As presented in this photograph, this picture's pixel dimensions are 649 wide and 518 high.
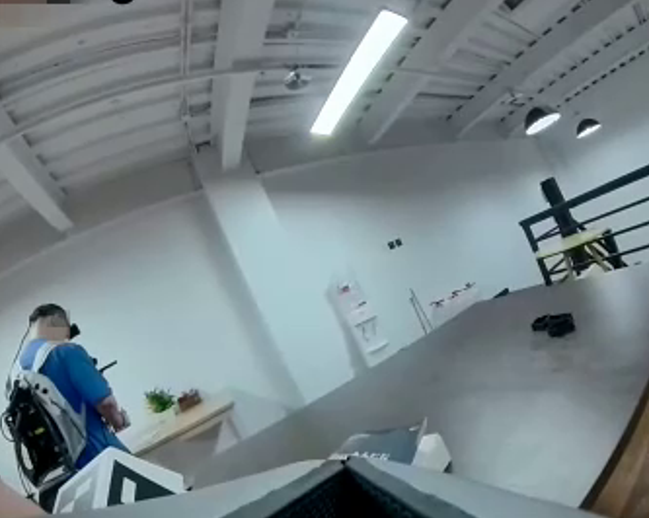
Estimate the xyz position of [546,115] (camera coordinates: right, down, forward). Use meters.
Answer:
(2.719, -1.927, 3.058)

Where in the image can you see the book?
[381, 446]

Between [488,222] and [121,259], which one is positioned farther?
[488,222]

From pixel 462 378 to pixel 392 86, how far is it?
11.326ft

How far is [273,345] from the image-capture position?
275.0cm

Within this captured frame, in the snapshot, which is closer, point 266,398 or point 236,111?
point 236,111

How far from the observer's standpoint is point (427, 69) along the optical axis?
8.821 feet

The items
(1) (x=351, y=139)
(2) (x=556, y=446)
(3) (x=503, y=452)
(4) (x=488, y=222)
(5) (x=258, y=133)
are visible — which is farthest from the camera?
(4) (x=488, y=222)

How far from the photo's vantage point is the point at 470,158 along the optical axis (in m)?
4.622

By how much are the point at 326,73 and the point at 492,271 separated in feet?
11.291

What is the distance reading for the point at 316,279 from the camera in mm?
3096

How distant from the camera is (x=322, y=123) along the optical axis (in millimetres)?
2454

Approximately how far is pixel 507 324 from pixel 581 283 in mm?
285

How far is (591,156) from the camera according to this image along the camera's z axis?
4354 millimetres

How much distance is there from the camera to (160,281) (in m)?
2.574

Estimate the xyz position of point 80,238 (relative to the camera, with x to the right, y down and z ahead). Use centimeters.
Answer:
(-229.4, -27.5, 241.1)

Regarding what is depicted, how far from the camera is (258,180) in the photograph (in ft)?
9.796

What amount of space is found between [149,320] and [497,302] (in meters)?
2.698
